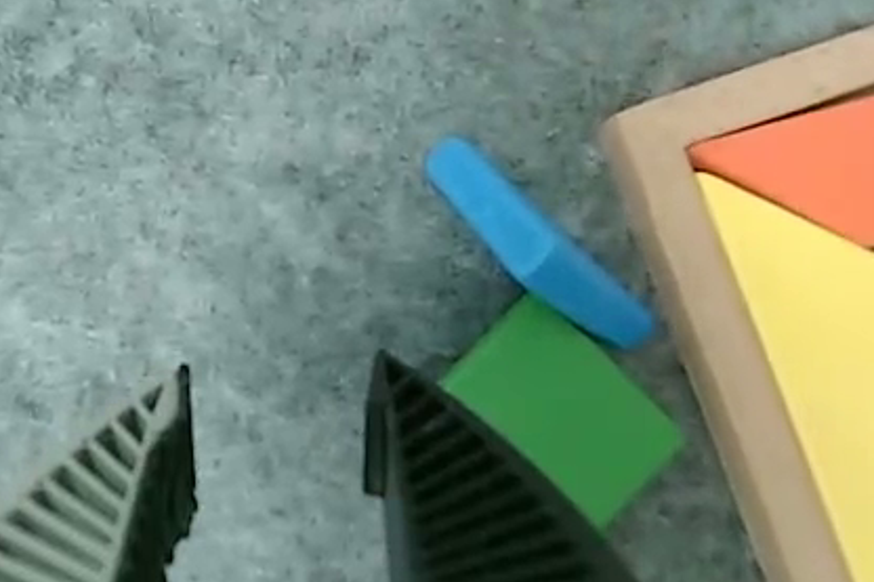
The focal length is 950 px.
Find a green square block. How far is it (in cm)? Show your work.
Pixel: (532, 379)
Endpoints: (486, 334), (647, 481)
Size in the image = √((647 − 486)² + (481 − 334)²) = 218 px
Actual size ≈ 3.6 cm
Depth = focal length × actual size / size in the image = 950 × 3.6 / 218 = 15.7 cm
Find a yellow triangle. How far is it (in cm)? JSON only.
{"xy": [868, 343], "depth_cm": 16.1}
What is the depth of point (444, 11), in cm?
17.6
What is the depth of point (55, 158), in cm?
17.0
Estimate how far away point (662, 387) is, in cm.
16.9
